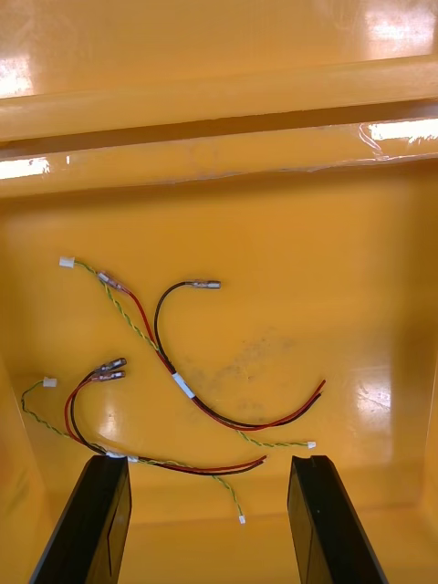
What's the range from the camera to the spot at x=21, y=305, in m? approximately 0.232 m
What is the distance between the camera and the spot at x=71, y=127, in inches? approximately 5.5 in
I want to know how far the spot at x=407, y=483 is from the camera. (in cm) approximately 28.7 cm
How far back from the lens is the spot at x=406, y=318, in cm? approximately 24.2 cm
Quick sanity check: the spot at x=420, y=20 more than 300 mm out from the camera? nope
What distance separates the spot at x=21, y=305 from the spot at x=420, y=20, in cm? approximately 28.1 cm
